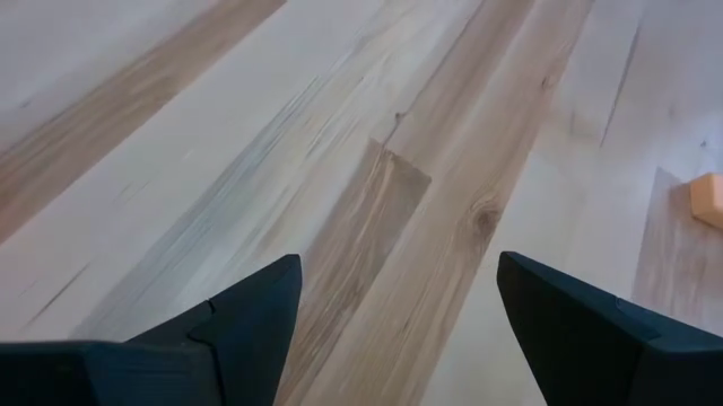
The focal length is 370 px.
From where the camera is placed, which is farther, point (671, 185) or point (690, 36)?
point (690, 36)

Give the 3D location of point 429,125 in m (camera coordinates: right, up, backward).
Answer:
(0.038, 0.048, -0.214)

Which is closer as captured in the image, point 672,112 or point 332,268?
point 332,268

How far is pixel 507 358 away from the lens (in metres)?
0.17

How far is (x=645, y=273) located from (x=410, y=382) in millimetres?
160

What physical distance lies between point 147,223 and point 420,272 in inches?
4.93

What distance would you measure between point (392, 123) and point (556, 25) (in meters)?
0.18

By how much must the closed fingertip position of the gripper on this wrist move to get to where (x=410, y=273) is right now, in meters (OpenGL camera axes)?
(0.012, -0.013, -0.068)

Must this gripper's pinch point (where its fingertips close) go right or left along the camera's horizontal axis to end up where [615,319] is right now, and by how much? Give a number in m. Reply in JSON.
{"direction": "right", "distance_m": 0.035}

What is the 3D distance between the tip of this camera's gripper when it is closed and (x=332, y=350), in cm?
6.7

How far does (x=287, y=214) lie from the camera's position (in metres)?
0.17

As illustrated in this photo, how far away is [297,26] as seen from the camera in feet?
0.71

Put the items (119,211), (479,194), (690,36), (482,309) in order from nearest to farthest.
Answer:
(119,211)
(482,309)
(479,194)
(690,36)

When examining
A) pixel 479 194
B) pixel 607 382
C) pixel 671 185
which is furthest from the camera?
pixel 671 185

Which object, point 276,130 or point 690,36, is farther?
point 690,36

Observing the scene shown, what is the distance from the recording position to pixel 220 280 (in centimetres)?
15.5

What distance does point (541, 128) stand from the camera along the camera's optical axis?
0.24 metres

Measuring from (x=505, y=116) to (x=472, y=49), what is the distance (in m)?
0.06

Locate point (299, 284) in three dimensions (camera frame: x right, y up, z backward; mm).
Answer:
(-19, -23, -106)

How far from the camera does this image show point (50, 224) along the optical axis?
146 millimetres

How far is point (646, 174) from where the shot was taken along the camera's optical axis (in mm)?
246

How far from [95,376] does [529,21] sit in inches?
12.77

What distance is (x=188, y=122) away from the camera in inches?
6.97

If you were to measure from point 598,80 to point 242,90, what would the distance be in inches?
9.97

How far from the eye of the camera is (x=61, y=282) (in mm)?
140

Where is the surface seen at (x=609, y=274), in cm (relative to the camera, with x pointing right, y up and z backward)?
(14.0, -3.9, -20.7)

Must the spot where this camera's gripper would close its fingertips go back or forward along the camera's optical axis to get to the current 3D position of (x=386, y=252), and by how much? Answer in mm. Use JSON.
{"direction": "forward", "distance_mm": 69}
